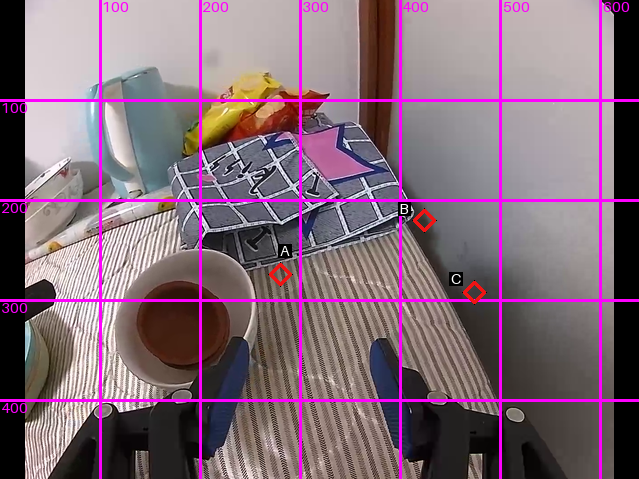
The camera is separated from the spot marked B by 19.5 inches.
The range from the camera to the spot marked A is 11.0 inches.
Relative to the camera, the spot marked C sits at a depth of 14.8 inches.
